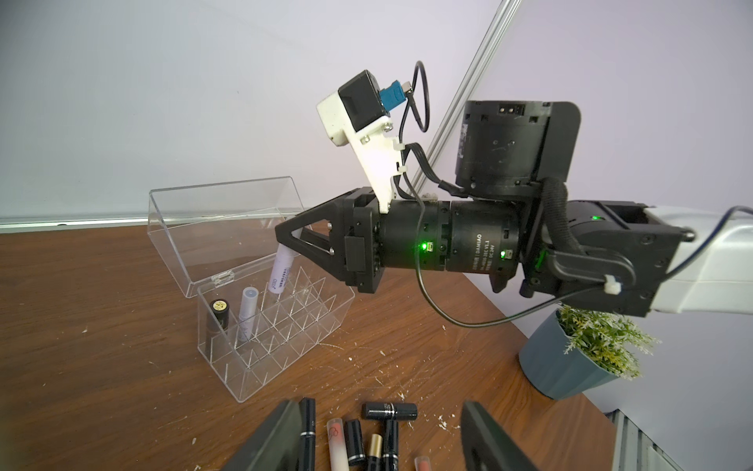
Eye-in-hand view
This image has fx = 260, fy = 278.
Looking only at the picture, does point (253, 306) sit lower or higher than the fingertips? Point (253, 306) is higher in the picture.
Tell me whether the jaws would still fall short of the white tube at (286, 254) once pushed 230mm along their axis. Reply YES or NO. NO
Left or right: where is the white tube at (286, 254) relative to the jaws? Hmm, left.
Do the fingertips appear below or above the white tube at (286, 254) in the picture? In the picture, the fingertips are below the white tube at (286, 254).
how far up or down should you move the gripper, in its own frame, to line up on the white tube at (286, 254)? You'd move 28mm down.
